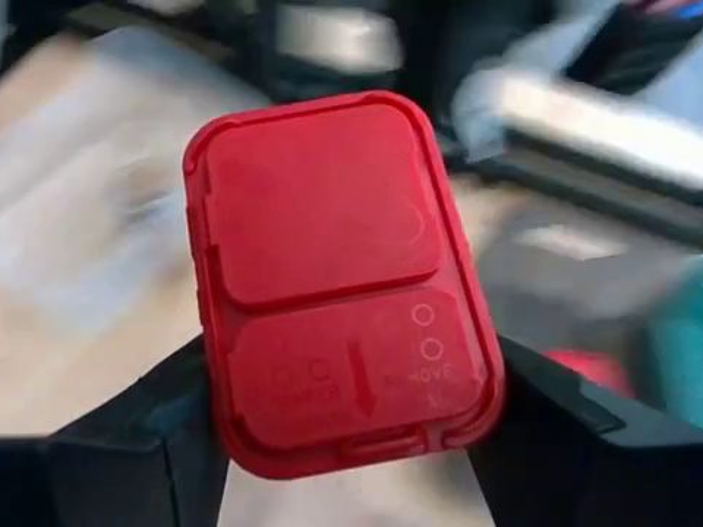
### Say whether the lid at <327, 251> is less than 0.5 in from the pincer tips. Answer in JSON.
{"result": false}

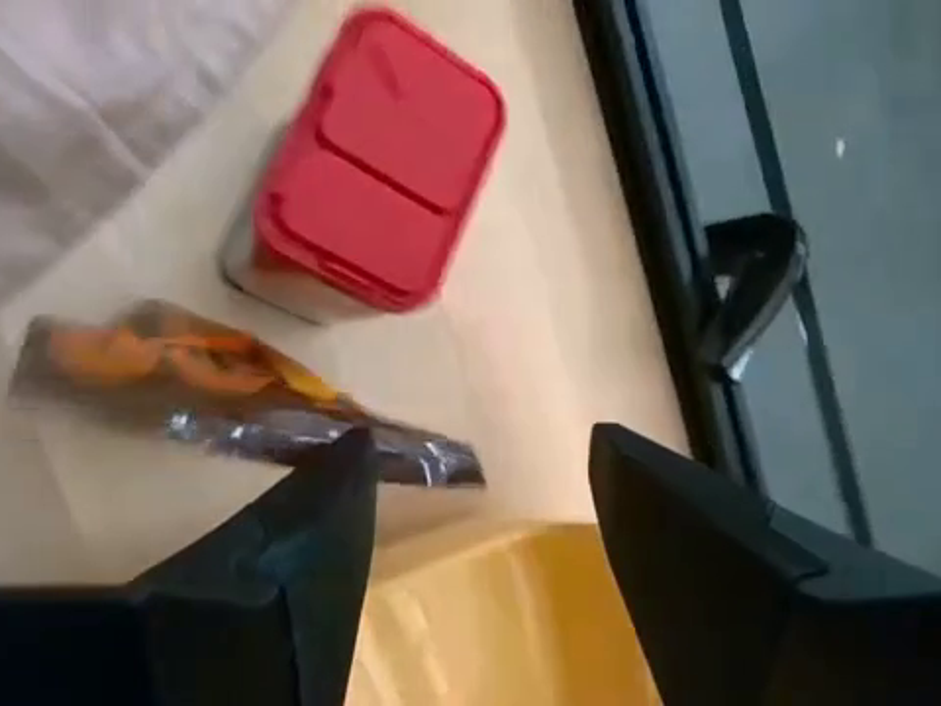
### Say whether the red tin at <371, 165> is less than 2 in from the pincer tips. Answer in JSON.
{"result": false}

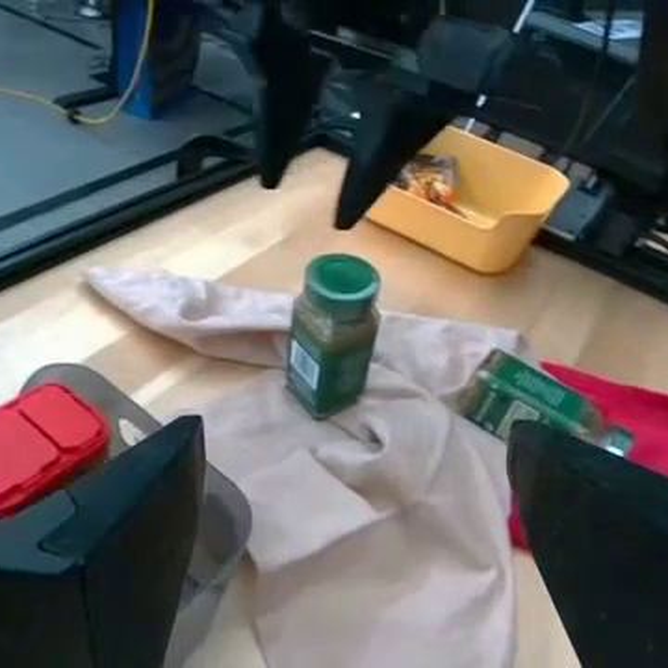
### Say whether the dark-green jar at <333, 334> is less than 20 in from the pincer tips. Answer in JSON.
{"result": true}

